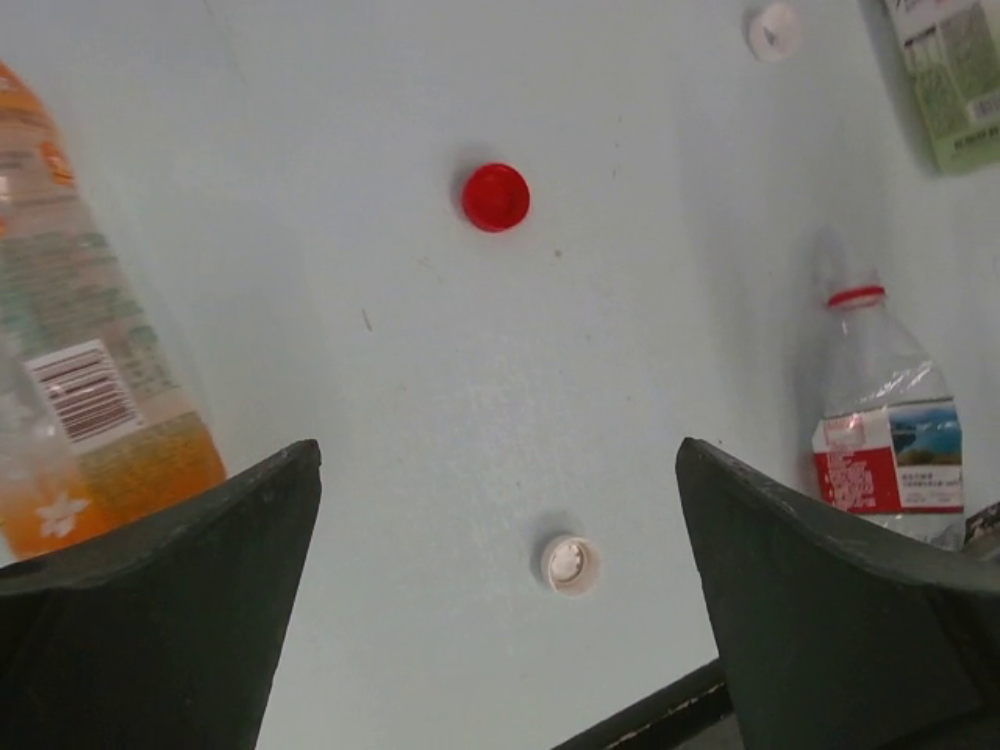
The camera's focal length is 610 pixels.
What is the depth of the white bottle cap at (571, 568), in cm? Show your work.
Real size ~ 3.2 cm
Endpoints: (571, 536), (571, 596)
Size in pixels = 596 - 536 = 60 px
Depth = focal length * real size / size in pixels = 610 * 3.2 / 60 = 32.5 cm
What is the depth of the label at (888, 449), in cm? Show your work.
Real size ~ 6.0 cm
Endpoints: (887, 408), (890, 513)
Size in pixels = sqrt((890 - 887)**2 + (513 - 408)**2) = 105 px
Depth = focal length * real size / size in pixels = 610 * 6.0 / 105 = 34.9 cm
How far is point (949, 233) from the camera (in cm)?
43.3
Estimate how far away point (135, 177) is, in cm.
24.5
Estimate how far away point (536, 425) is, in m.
0.312
